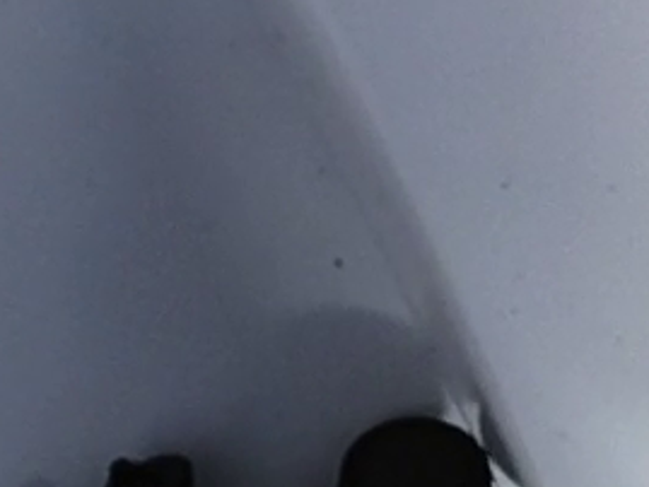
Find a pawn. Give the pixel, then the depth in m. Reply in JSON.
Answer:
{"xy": [413, 480], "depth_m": 0.081}

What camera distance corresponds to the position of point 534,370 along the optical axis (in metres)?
0.087

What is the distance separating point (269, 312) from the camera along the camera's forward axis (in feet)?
0.265

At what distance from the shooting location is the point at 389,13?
7.4 centimetres

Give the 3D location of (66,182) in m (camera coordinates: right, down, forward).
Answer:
(-0.024, -0.006, 0.074)

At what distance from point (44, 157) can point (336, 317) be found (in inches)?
1.26

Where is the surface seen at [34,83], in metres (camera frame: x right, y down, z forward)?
(-0.026, -0.014, 0.070)

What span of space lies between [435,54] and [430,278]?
0.022m

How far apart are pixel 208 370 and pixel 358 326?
0.051 feet

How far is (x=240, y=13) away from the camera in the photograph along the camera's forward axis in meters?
0.071

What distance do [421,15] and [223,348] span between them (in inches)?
1.47

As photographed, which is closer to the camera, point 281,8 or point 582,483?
point 281,8

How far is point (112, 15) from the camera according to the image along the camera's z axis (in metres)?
0.070

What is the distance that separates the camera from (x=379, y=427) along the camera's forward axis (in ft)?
0.281

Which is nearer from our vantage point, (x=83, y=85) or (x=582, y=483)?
(x=83, y=85)

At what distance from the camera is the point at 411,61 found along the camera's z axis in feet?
0.247

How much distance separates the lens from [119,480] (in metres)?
0.083
